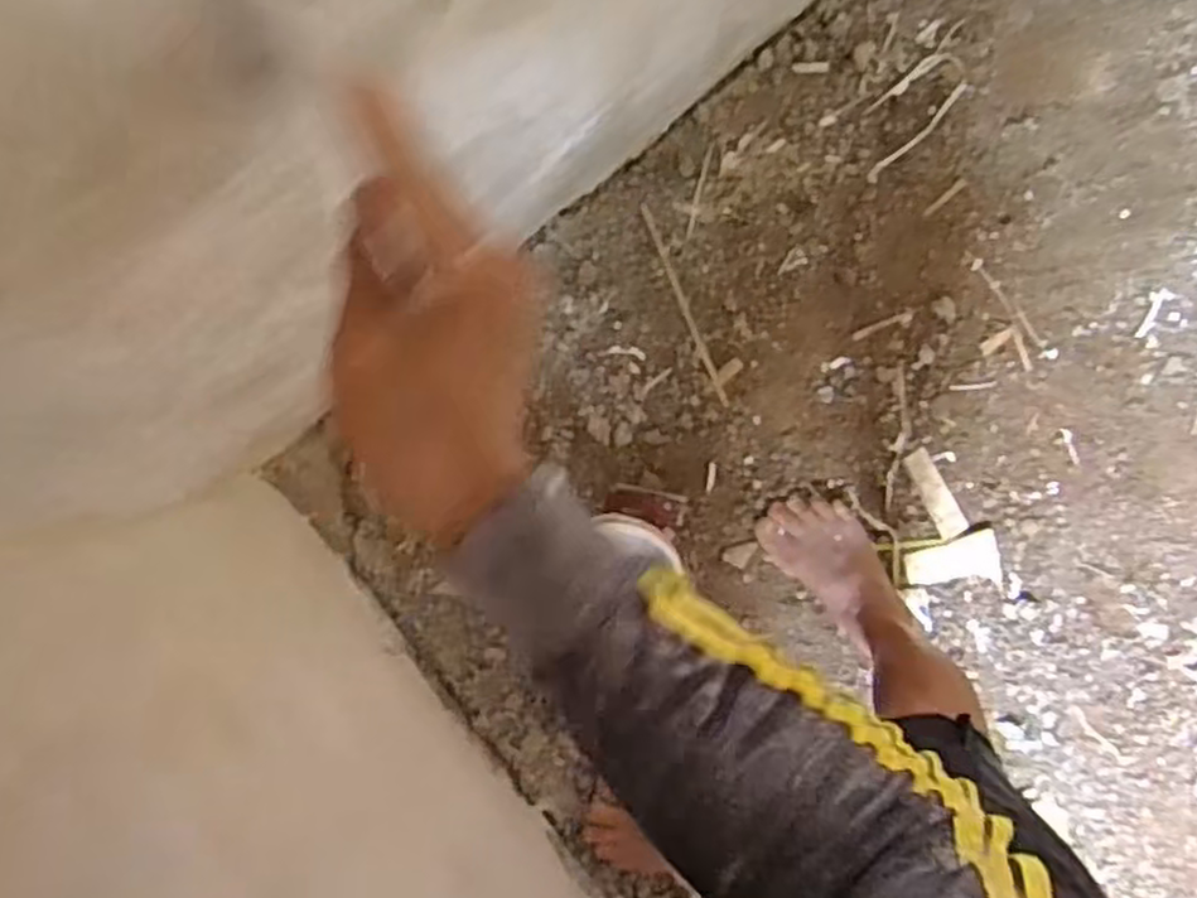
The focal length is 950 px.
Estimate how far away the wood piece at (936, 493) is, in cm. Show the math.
Endpoints: (911, 448), (957, 537)
True size ≈ 12.8 cm
Size in pixels = √((957 - 911)² + (537 - 448)²) = 100 px
Depth = focal length × true size / size in pixels = 950 × 12.8 / 100 = 121.6 cm
